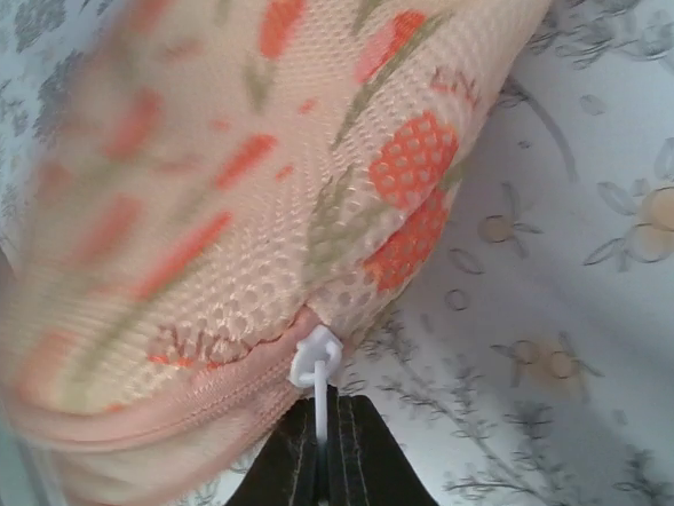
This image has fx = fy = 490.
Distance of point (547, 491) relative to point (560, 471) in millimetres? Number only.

6

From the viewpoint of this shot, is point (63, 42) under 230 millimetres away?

no

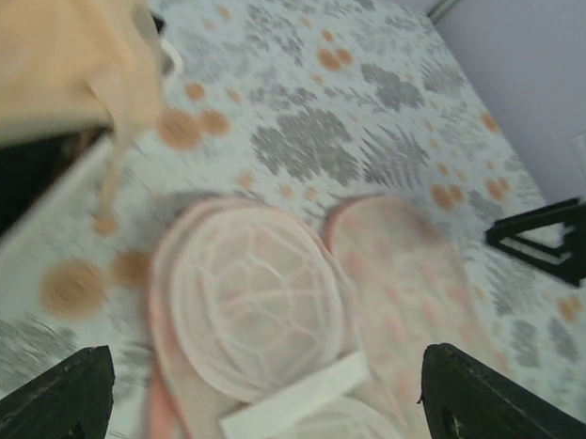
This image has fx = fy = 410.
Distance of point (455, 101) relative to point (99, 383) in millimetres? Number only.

754

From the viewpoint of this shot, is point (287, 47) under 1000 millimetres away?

yes

